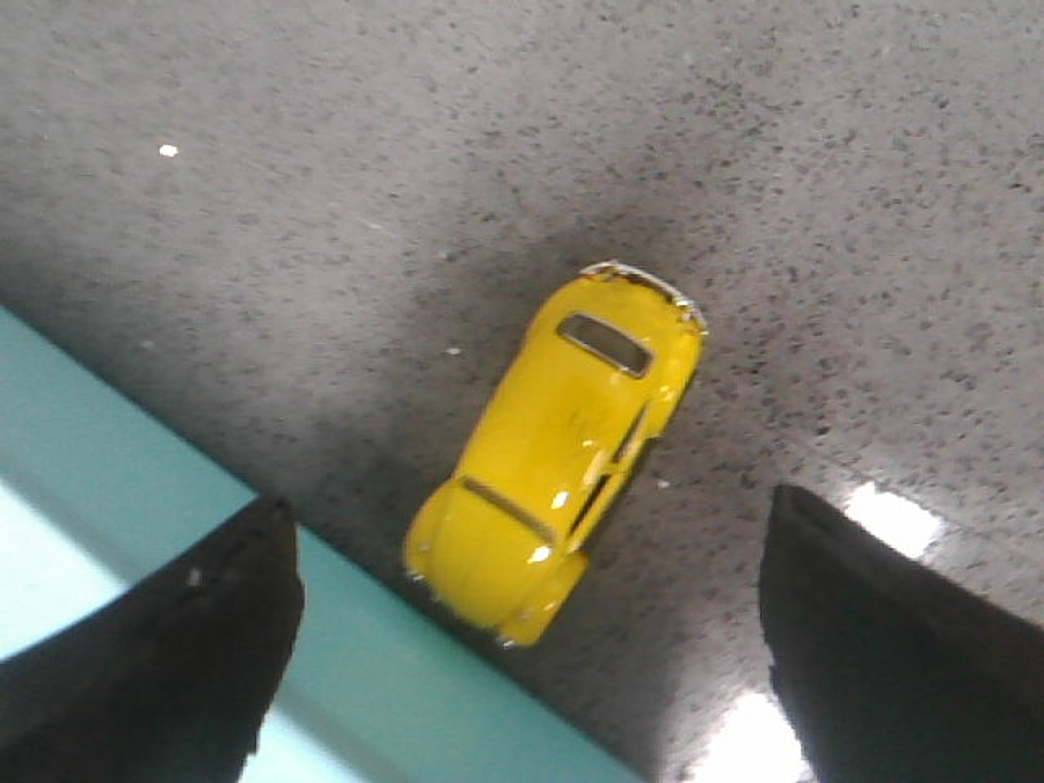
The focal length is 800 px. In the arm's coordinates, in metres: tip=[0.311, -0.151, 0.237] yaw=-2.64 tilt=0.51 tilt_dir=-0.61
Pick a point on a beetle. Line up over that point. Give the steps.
Beetle: pixel (555, 449)
Spot straight below the gripper: (596, 522)
Gap right in the image ≈ -0.009 m
Gap up in the image ≈ 0.019 m
Image right, in the arm's axes = (cos(yaw), sin(yaw)) = (cos(-2.64), sin(-2.64)) = (-0.877, -0.481)
Image up, in the arm's axes = (-sin(yaw), cos(yaw)) = (0.481, -0.877)
Move = gap right × image right + gap up × image up = -0.009 × (-0.877, -0.481) + 0.019 × (0.481, -0.877) = (0.017, -0.012) m
New position = tip + move = (0.311, -0.151) + (0.017, -0.012) = (0.328, -0.163) m
Length of the move = √(0.017² + (-0.012)²) = 0.021 m
Already lined up (within 0.02 m)? 0.021 ≥ 0.02, so no
